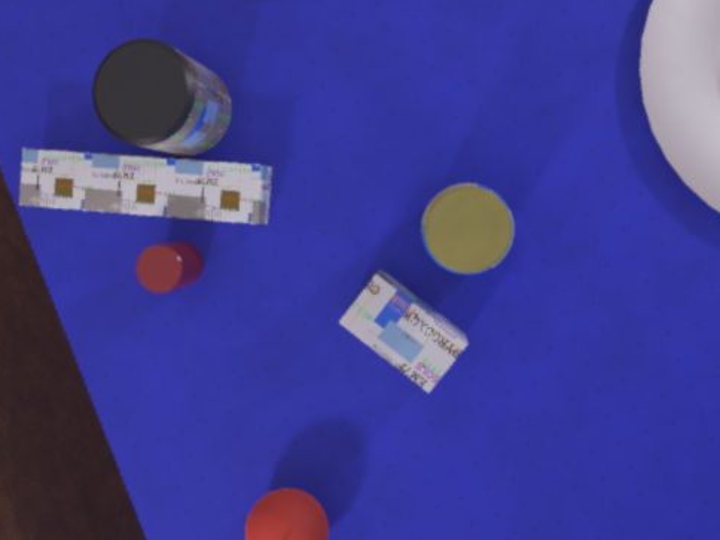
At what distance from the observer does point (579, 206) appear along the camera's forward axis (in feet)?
2.105

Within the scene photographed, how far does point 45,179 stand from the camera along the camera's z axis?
2.112ft

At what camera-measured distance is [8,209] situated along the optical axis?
3.114 ft

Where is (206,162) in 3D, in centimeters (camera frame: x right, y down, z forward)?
(-12.0, -8.3, 63.1)

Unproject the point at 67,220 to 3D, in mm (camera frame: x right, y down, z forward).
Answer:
(-246, -41, 681)

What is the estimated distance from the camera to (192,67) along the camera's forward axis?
565mm

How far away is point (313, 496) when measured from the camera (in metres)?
0.678

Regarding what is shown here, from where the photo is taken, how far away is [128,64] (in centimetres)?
55.5

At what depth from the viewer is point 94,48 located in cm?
66.9

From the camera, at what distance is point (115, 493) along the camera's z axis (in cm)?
95.0
